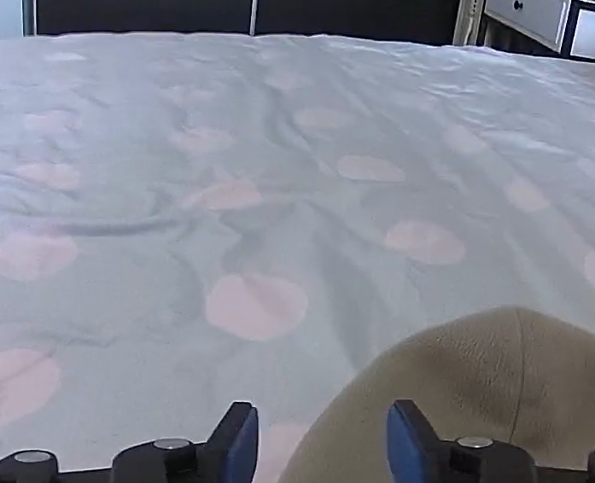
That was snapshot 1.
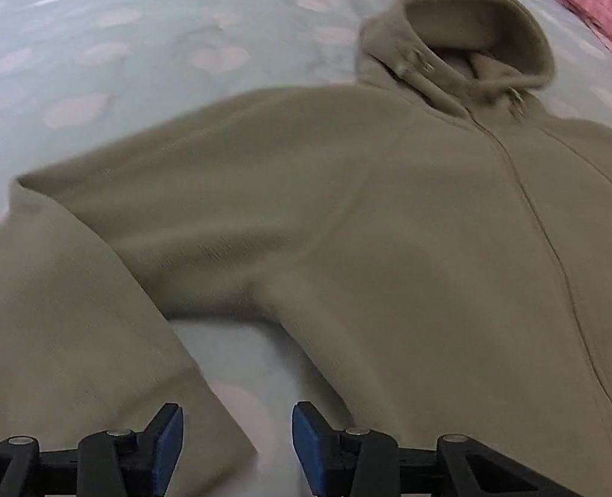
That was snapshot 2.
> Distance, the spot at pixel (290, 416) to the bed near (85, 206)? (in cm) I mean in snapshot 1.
28.7 cm.
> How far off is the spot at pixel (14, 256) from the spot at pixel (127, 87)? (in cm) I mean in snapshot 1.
41.1 cm.
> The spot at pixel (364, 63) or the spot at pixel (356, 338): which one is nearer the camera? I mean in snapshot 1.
The spot at pixel (356, 338).
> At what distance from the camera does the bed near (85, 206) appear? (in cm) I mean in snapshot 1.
53.5 cm.
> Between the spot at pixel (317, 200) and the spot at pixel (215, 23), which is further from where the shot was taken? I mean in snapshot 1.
The spot at pixel (215, 23).
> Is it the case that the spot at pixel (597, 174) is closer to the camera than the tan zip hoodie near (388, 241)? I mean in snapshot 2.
No.
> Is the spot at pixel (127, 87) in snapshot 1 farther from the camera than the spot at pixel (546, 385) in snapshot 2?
Yes.
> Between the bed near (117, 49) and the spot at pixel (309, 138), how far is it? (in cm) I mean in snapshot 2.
35.2 cm.
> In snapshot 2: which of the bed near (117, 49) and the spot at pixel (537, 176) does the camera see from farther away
The bed near (117, 49).
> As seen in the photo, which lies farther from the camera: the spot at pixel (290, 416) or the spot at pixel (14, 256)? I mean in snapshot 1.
The spot at pixel (14, 256).
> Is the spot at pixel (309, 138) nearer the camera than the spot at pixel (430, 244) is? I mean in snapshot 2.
No.
